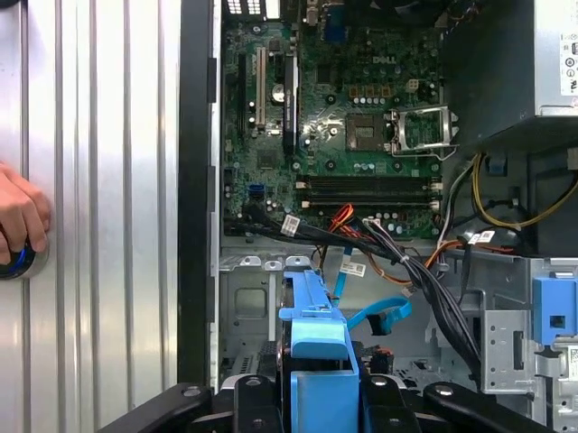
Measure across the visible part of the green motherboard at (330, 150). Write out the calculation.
True size ≈ 20.3 cm
Edges: (329, 218), (334, 41)
Size in the image = √((334 − 329)² + (218 − 41)²) = 177 px
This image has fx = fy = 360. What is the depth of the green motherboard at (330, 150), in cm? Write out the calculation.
Distance from the camera = focal length × true size / size in the image = 360 × 20.3 / 177 = 41.3 cm
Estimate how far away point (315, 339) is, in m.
0.117
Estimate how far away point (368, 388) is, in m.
0.109
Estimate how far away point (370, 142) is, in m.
0.403
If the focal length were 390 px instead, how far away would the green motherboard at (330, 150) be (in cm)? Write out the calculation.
Distance from the camera = focal length × true size / size in the image = 390 × 20.3 / 177 = 44.7 cm
